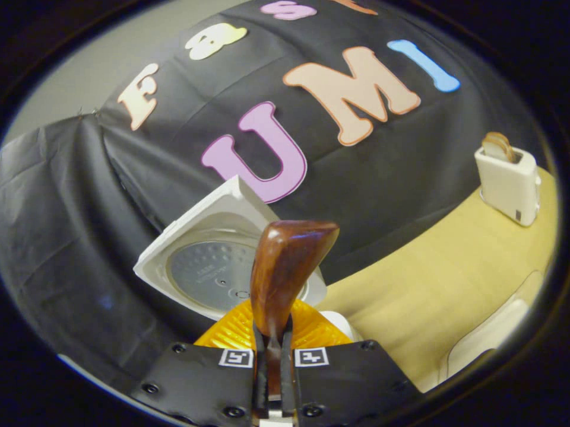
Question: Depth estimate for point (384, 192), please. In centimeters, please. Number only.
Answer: 51.5

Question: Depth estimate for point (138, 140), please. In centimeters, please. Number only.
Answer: 49.4

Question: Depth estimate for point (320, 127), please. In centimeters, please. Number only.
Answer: 46.4

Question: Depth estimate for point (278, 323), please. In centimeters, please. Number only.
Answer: 8.4

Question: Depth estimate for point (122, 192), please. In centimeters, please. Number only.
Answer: 52.9

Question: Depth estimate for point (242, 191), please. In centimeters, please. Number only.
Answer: 15.6

